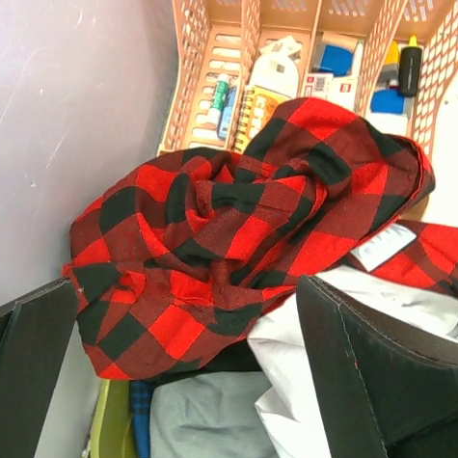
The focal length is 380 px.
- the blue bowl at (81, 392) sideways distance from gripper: can't see any blue bowl
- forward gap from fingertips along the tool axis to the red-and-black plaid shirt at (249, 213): 11.1 cm
